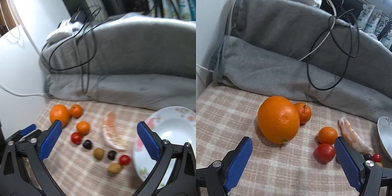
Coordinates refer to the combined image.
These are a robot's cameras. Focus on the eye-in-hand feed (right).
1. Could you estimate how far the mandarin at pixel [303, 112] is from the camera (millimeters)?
224mm
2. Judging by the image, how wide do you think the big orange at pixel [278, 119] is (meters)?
0.067m
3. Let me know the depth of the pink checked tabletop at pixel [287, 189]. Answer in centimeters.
14.2cm
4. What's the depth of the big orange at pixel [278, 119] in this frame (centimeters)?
16.5cm
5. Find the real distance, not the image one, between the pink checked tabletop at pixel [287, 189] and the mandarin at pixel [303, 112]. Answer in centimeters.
13.3cm
